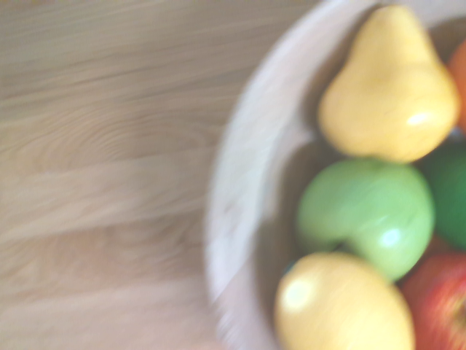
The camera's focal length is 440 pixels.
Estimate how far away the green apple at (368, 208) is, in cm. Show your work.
True size ≈ 5.4 cm
Opposite edges: (354, 253), (384, 162)
Size in pixels = sqrt((384 - 354)^2 + (253 - 162)^2) = 96 px
Depth = focal length * true size / size in pixels = 440 * 5.4 / 96 = 24.8 cm
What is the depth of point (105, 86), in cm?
37.4
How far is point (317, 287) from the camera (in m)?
0.220
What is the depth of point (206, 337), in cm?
34.1
